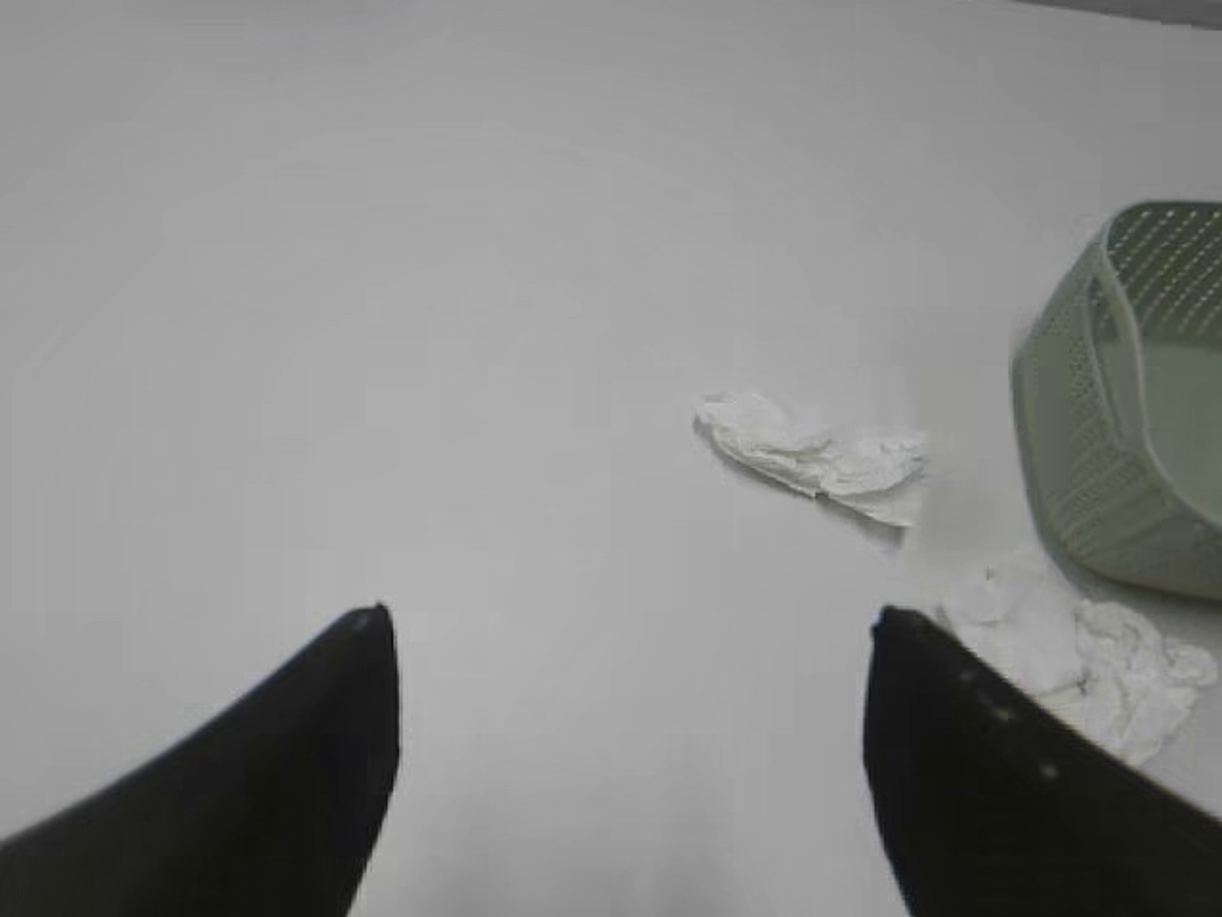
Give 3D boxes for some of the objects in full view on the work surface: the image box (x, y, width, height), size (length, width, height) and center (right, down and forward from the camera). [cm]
1. crumpled white tissue: [697, 394, 229, 133], [10.1, 4.6, 2.8], [8.8, -0.5, 41.6] cm

